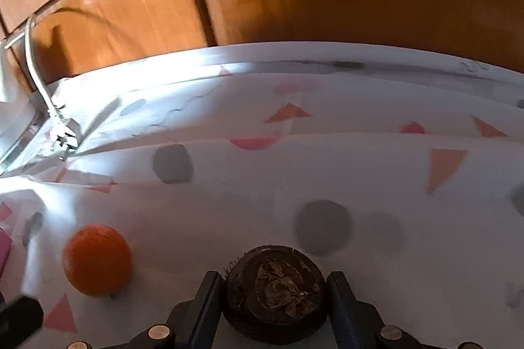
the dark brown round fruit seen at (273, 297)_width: 0.04 m
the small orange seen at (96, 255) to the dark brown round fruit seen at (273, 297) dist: 0.09 m
